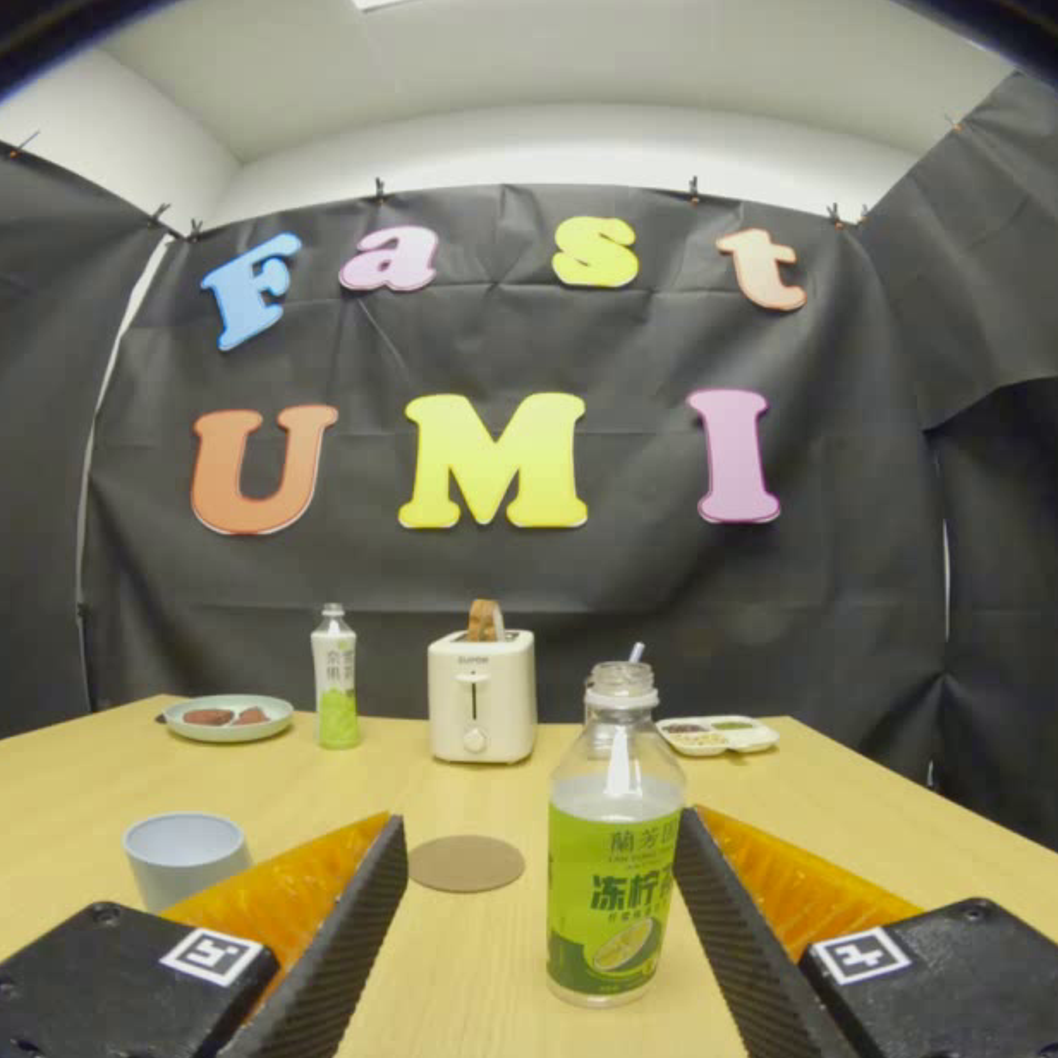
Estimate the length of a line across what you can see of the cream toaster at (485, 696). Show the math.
Physical span ≈ 13.1 cm
Opposite edges: (428, 696), (535, 696)
Span in the image = 535 - 428 = 107 px
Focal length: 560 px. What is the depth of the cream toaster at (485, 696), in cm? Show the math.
Distance from the camera = focal length × physical span / span in the image = 560 × 13.1 / 107 = 68.6 cm
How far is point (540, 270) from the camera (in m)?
0.970
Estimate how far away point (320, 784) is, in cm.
55.5
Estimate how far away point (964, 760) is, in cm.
74.5
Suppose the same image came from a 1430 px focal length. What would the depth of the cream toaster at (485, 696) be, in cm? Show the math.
Distance from the camera = focal length × physical span / span in the image = 1430 × 13.1 / 107 = 175.1 cm
